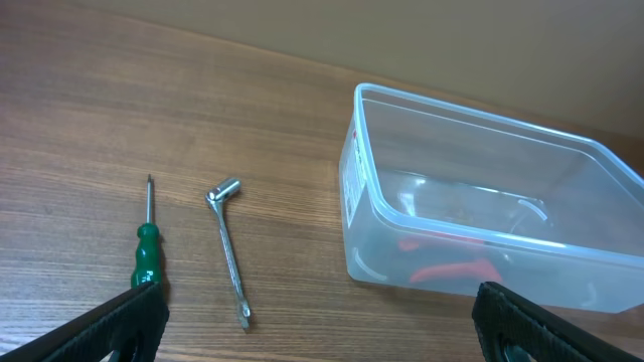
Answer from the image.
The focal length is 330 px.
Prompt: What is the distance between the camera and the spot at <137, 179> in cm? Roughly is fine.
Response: 30 cm.

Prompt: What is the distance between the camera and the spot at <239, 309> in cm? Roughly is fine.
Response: 23 cm.

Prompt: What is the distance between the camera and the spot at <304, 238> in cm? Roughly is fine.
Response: 30 cm.

